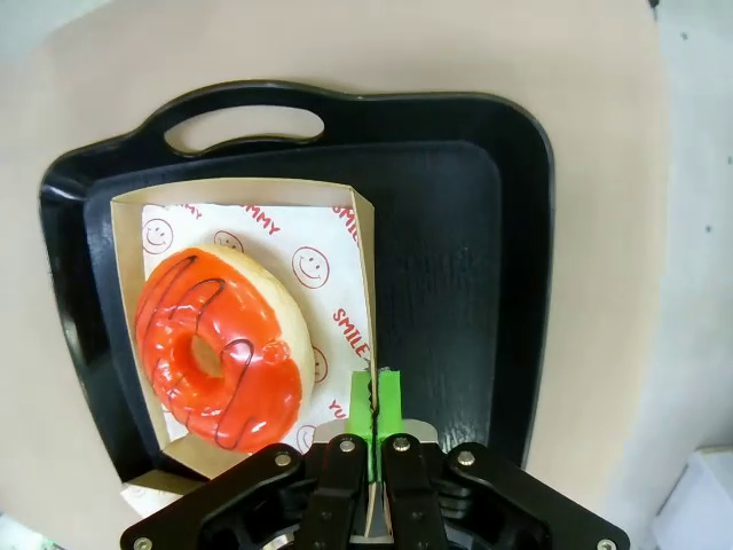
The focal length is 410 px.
From the red donut at (x=218, y=351) to point (x=100, y=325) it is 0.143 m.
From point (x=695, y=65) to point (x=695, y=348) it is 0.917 m.
From point (x=677, y=424) to point (x=463, y=387) it is 1.546 m.
